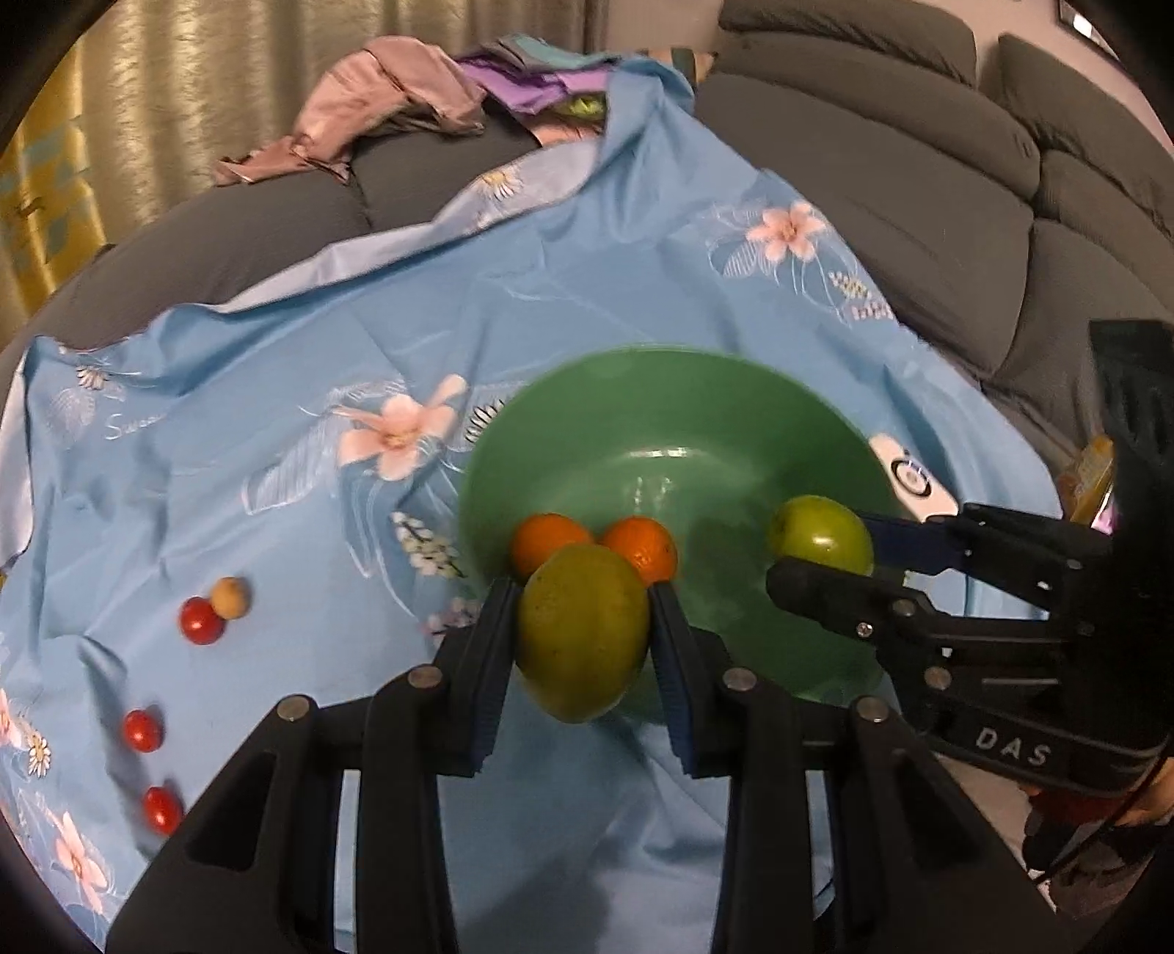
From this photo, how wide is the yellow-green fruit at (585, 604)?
Approx. 3.1 cm.
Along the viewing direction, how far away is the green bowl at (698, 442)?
Approx. 28.5 cm.
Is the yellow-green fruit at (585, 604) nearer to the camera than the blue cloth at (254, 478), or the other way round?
The yellow-green fruit.
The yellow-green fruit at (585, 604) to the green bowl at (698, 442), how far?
Approx. 20.5 cm.
